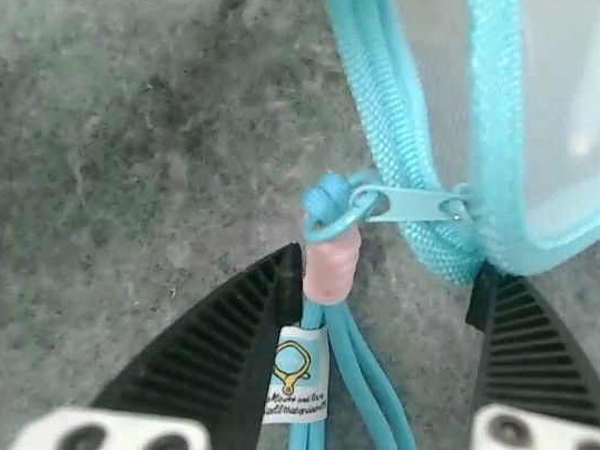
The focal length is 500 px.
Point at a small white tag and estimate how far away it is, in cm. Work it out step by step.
Location: (296, 400)
Edge pixels: (294, 422), (300, 329)
Apparent span = √((300 - 294)² + (422 - 329)²) = 93 px
Real span ≈ 2.7 cm
Distance = focal length × real span / apparent span = 500 × 2.7 / 93 = 14.5 cm
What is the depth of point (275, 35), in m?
0.166
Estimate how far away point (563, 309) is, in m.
0.181
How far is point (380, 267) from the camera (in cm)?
16.6
